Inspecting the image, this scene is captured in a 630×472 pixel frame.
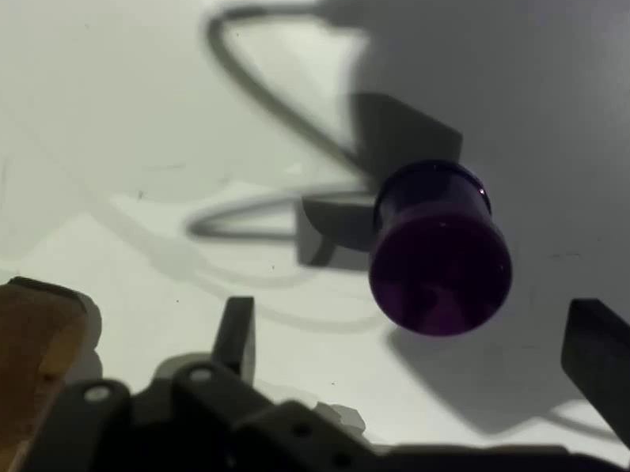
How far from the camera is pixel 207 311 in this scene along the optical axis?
27.4cm

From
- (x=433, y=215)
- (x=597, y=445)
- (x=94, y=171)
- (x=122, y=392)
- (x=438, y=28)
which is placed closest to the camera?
(x=122, y=392)

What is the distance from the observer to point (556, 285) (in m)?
0.242

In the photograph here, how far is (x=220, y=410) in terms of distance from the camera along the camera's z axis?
102 mm

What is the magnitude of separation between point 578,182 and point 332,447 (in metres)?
0.176

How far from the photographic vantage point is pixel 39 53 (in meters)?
0.231

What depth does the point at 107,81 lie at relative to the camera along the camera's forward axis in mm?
233

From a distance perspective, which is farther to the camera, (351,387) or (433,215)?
(351,387)

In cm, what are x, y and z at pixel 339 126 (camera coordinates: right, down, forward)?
(1.0, -4.3, 22.7)

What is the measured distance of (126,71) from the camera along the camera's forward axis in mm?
230

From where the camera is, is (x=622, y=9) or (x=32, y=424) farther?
(x=32, y=424)

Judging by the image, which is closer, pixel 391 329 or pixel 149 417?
pixel 149 417

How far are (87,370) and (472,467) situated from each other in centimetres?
25.4

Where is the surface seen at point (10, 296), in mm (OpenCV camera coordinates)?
(-139, 28, 263)

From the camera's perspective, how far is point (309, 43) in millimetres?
215

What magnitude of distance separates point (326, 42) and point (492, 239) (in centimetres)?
9.5

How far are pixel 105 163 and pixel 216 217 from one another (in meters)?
0.053

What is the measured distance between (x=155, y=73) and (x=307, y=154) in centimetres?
6.8

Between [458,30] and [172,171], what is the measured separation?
12.6cm

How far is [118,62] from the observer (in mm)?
229

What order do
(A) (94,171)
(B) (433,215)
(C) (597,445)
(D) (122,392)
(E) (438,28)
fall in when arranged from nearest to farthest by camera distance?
(D) (122,392)
(B) (433,215)
(E) (438,28)
(A) (94,171)
(C) (597,445)

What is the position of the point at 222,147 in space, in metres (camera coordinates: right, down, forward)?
(-0.038, -0.036, 0.238)

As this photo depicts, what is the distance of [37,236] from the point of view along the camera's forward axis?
0.885 ft
